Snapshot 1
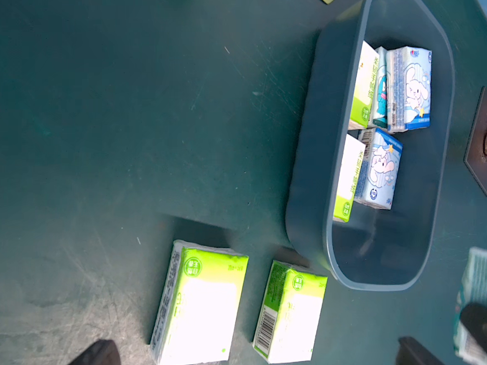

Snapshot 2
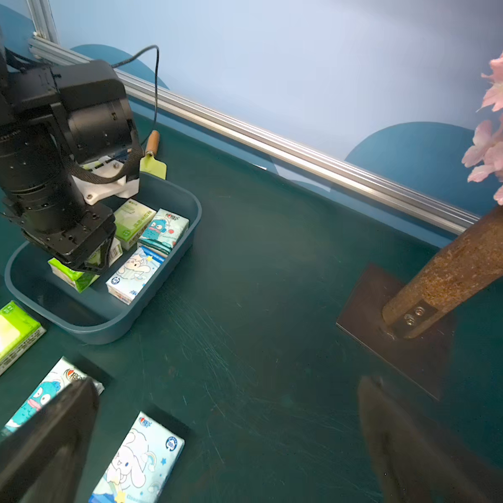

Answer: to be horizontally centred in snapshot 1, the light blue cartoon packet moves left.
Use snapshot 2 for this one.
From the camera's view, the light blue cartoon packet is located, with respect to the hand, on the left.
